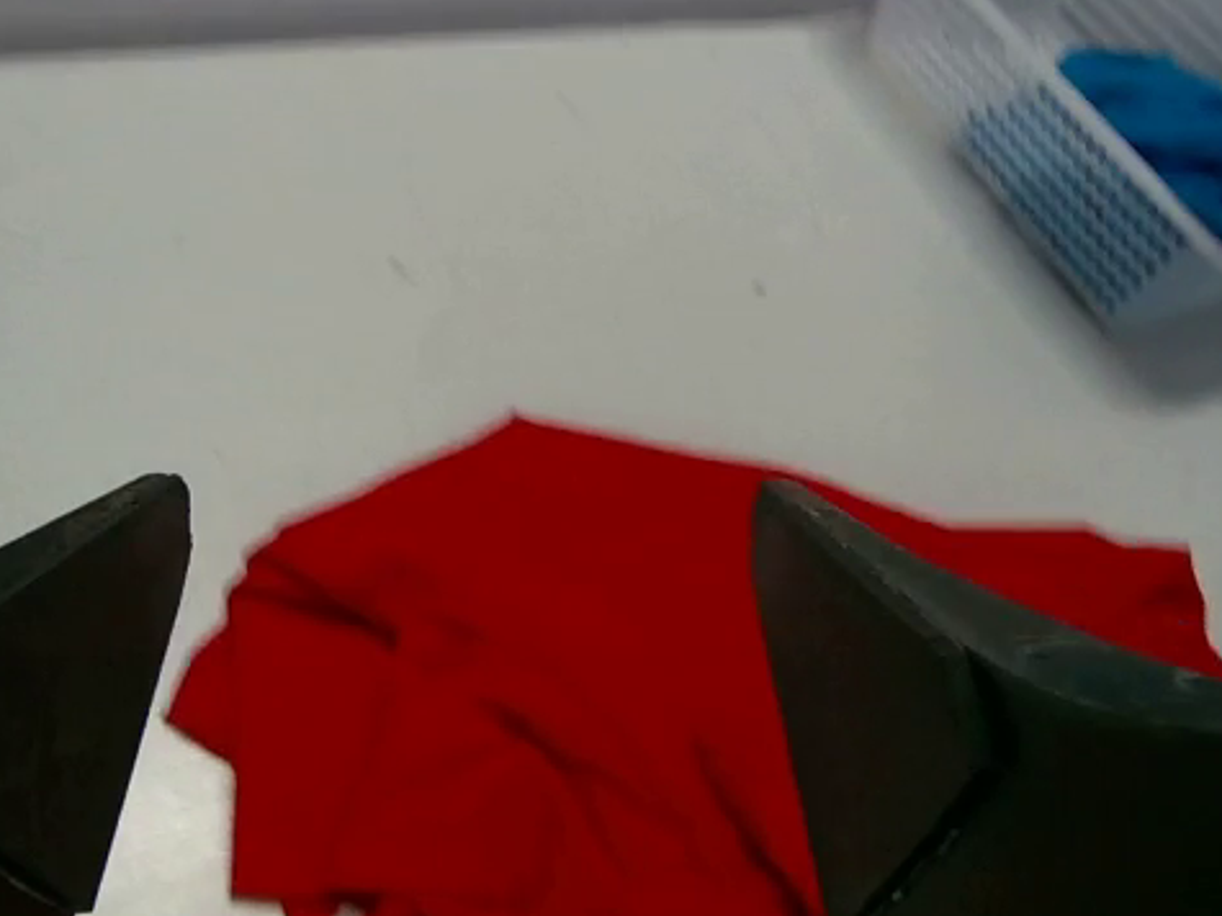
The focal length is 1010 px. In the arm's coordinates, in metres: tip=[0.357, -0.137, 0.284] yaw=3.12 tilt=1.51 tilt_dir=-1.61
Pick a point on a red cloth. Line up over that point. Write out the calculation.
Red cloth: at (482, 685)
Going straight down, the gripper lands at: (297, 850)
Offset right in the image ≈ 0.067 m
Offset up in the image ≈ 0.065 m
Image right, in the arm's axes = (cos(yaw), sin(yaw)) = (cos(3.12), sin(3.12)) = (-1.000, 0.022)
Image up, in the arm's axes = (-sin(yaw), cos(yaw)) = (-0.022, -1.000)
Move = offset right · image right + offset up · image up = 0.067 · (-1.000, 0.022) + 0.065 · (-0.022, -1.000) = (-0.068, -0.064) m
Goal = tip + move = (0.357, -0.137) + (-0.068, -0.064) = (0.289, -0.201) m
Distance to move = √((-0.068)² + (-0.064)²) = 0.093 m
Lined up already (within 0.02 m)? 0.093 ≥ 0.02, so no
